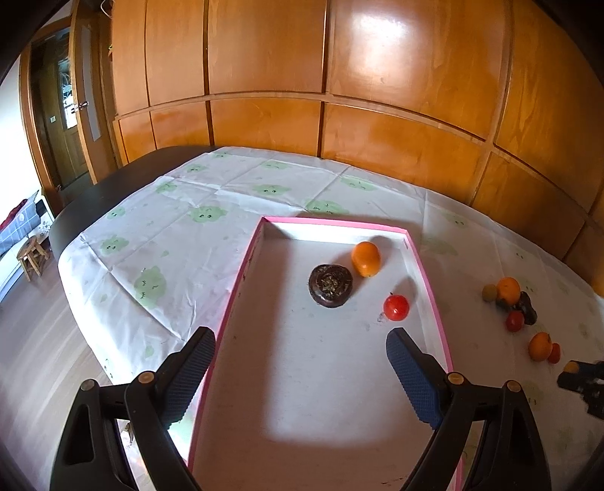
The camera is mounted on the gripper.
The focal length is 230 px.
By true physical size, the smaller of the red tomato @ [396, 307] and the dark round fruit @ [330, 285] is the red tomato.
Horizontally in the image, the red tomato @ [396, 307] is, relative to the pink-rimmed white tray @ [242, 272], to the right.
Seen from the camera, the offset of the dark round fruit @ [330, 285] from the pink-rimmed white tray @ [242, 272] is 8 cm right, 1 cm down and 1 cm back.
